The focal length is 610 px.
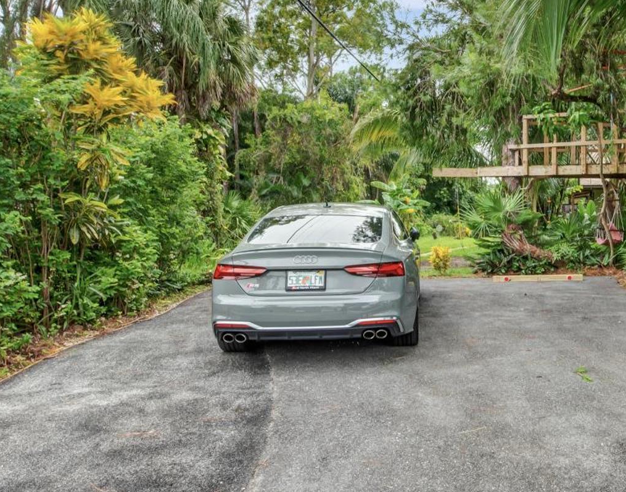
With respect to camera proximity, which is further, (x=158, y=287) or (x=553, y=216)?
(x=553, y=216)

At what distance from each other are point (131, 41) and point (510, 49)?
1164 centimetres

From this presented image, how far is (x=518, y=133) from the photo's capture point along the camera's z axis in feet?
51.1

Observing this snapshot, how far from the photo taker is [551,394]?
4.88m

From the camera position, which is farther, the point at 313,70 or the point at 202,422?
the point at 313,70

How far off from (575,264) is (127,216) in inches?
389

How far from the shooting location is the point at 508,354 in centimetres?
619

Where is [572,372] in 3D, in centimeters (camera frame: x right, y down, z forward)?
(241, 117, 549)

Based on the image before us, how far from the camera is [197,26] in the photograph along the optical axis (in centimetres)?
1464

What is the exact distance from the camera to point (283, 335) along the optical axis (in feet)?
18.5

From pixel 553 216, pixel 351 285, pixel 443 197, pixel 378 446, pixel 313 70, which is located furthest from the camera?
pixel 443 197

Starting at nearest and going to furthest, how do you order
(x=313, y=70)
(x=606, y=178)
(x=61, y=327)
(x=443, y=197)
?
(x=61, y=327), (x=606, y=178), (x=313, y=70), (x=443, y=197)

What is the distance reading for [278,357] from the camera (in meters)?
6.38

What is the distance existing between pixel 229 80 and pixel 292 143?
4817 millimetres

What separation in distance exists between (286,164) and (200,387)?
16845 millimetres

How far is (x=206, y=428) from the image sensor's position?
4524mm

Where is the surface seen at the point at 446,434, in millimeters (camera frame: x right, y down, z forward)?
(932, 1288, 4183)

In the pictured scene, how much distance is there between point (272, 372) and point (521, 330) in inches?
127

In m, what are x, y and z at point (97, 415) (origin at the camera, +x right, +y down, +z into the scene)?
(-1.58, 1.25, 4.84)

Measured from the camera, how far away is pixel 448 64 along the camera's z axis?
14.2 m

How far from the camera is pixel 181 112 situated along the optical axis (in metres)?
15.4

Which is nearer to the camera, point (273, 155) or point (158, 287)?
point (158, 287)

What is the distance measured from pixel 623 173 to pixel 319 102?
11.9m
